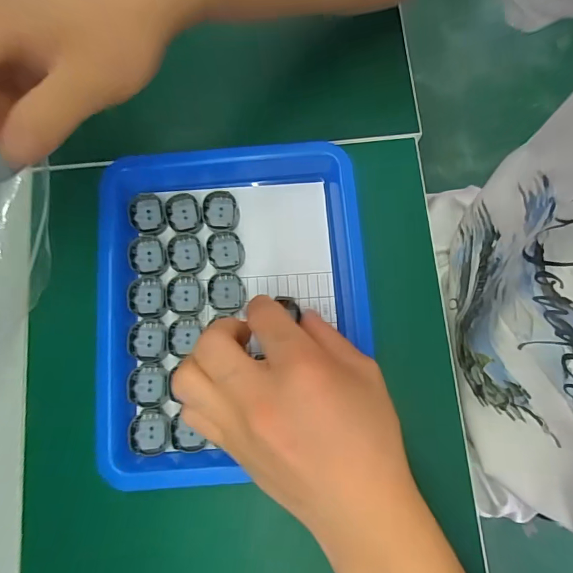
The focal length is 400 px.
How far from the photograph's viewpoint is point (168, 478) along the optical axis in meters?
0.24

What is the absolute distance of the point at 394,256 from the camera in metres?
0.32

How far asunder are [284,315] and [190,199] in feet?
0.44

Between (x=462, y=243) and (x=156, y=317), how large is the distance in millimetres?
263

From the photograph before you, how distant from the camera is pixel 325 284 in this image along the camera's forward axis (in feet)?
0.93

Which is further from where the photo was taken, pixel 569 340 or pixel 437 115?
pixel 437 115

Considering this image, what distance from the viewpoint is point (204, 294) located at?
0.908ft

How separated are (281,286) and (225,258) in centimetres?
4.4

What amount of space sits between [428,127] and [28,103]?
107.0 centimetres

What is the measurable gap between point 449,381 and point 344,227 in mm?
128

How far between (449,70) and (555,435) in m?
1.02

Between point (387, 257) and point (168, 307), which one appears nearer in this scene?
point (168, 307)

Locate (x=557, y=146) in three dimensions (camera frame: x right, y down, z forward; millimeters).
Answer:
(181, -94, 269)

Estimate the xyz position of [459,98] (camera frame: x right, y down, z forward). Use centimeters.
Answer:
(45.2, -49.2, 105.4)

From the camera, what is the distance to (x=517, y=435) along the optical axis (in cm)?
28.8

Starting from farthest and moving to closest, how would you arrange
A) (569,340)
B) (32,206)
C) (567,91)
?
(567,91) > (32,206) > (569,340)

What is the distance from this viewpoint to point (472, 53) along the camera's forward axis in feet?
3.32

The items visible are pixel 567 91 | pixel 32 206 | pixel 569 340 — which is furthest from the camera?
pixel 567 91

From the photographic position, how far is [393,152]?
12.26 inches

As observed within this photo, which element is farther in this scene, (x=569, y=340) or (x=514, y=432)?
(x=514, y=432)

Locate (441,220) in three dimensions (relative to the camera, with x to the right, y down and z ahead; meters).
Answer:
(0.150, -0.063, 0.389)

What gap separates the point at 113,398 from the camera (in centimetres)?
26.7

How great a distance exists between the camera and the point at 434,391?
0.872 feet
